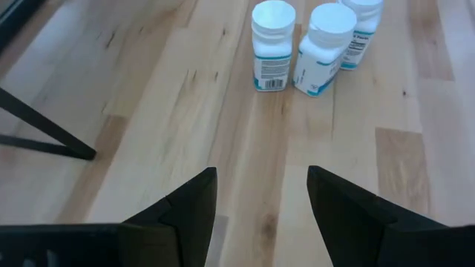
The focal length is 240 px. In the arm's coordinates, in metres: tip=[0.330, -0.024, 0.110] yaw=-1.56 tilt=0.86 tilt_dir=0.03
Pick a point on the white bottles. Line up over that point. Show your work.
White bottles: pixel (272, 48)
Going straight down, the gripper lands at: (256, 222)
Error right in the image ≈ 0.019 m
Error up in the image ≈ 0.142 m
Image right, in the arm's axes = (cos(yaw), sin(yaw)) = (cos(-1.56), sin(-1.56)) = (0.011, -1.000)
Image up, in the arm's axes = (-sin(yaw), cos(yaw)) = (1.000, 0.011)
Move = error right × image right + error up × image up = 0.019 × (0.011, -1.000) + 0.142 × (1.000, 0.011) = (0.142, -0.017) m
Target = tip + move = (0.330, -0.024) + (0.142, -0.017) = (0.472, -0.041) m
Length of the move = √(0.142² + (-0.017)²) = 0.143 m
Already lined up (within 0.02 m)? 0.143 ≥ 0.02, so no
